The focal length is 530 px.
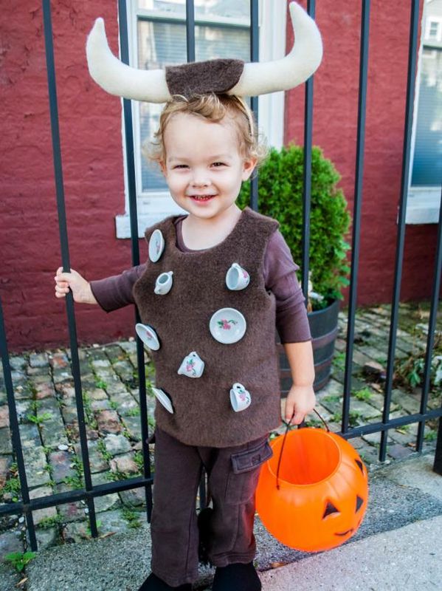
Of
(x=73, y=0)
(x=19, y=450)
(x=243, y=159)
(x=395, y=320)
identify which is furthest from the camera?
(x=73, y=0)

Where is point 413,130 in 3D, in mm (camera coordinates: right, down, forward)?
(1984, -1699, 5477)

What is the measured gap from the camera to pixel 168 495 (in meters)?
1.64

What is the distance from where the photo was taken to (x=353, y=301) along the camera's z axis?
2080 millimetres

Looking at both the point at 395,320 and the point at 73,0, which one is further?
the point at 73,0

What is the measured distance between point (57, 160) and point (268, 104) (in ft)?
11.6

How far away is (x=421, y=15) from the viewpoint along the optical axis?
5.07m

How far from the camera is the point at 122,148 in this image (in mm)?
4285

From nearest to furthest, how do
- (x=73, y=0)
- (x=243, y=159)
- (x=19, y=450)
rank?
1. (x=243, y=159)
2. (x=19, y=450)
3. (x=73, y=0)

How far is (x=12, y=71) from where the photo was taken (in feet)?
12.7

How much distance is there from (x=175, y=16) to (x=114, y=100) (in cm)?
89

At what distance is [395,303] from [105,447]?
1.74 meters

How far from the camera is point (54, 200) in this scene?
4.18 meters

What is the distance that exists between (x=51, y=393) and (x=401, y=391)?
2377 millimetres

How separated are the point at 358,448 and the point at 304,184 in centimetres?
162

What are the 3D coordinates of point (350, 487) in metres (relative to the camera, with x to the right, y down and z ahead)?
(0.38, 0.57, 1.58)

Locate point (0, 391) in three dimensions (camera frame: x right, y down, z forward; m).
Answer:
(-1.50, 0.65, 3.60)

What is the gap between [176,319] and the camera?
150 cm

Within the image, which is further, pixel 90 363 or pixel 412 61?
pixel 90 363

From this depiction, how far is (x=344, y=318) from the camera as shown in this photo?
5238 mm

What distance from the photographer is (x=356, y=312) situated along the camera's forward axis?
532 cm

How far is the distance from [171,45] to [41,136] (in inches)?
52.8

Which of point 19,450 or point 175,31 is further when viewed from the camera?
point 175,31
